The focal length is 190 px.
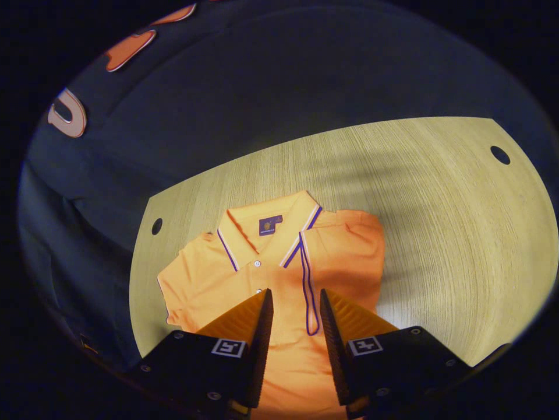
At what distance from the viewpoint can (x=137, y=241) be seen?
1.398 ft

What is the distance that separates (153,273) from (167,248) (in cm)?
8.3

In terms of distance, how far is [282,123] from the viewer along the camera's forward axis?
30.3cm

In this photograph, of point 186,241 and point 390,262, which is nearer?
point 390,262

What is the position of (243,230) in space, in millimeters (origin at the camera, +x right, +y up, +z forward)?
(-55, -35, 282)

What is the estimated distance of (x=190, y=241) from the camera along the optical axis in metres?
0.317

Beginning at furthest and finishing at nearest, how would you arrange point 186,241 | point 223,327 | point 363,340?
point 186,241 → point 223,327 → point 363,340

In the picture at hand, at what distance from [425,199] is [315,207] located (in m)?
0.157

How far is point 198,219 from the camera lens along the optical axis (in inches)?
13.68

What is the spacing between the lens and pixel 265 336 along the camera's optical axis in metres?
0.087

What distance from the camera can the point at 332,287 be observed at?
18.9 cm

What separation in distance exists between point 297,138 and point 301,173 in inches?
3.97

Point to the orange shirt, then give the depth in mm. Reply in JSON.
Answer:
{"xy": [278, 275], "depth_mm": 224}

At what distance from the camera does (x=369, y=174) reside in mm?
251

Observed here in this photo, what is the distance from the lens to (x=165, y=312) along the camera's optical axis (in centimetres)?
26.9

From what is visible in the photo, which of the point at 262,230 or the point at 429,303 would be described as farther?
the point at 262,230

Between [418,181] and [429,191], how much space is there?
2.3cm

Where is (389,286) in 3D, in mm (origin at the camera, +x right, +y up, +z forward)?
(124, -98, 169)
